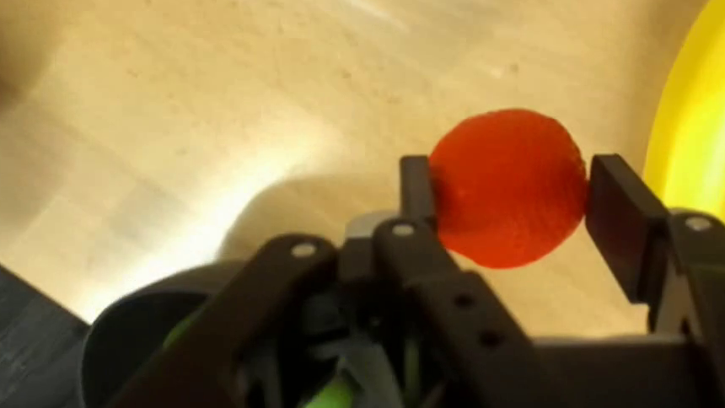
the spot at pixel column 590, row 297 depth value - 27.0 cm.
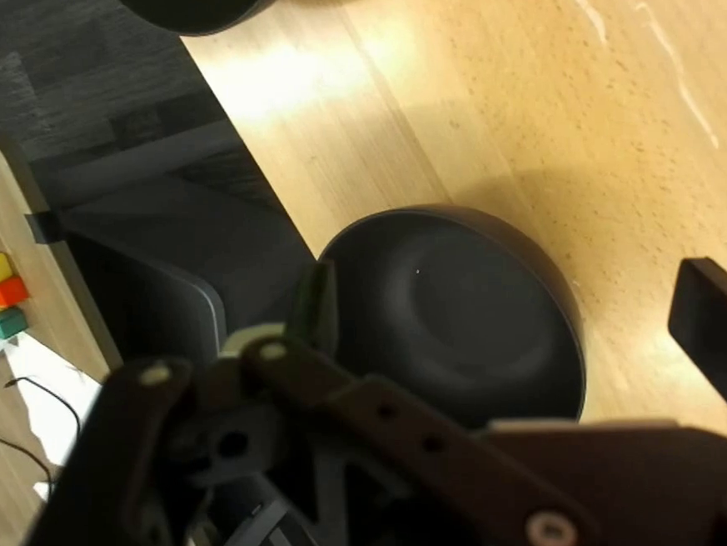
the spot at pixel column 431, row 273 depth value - 39.5 cm.
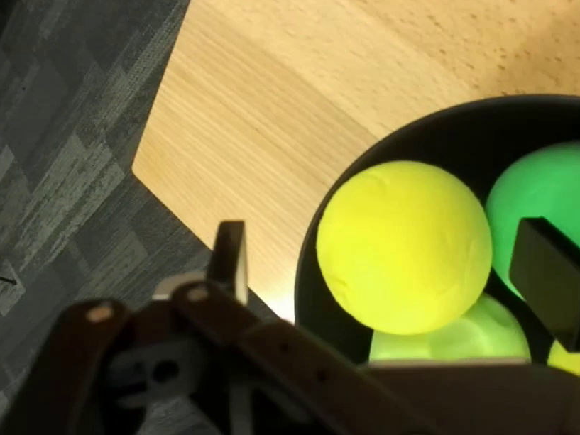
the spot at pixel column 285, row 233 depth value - 28.5 cm.
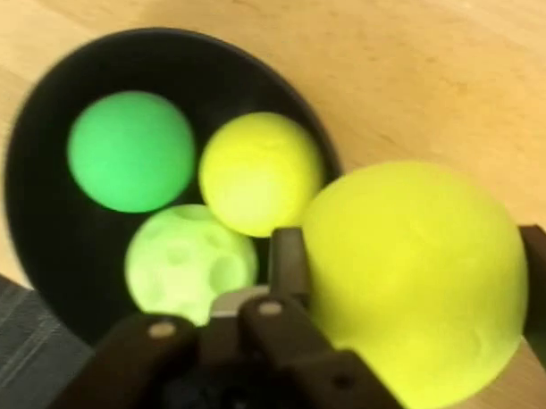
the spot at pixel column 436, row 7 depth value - 30.5 cm.
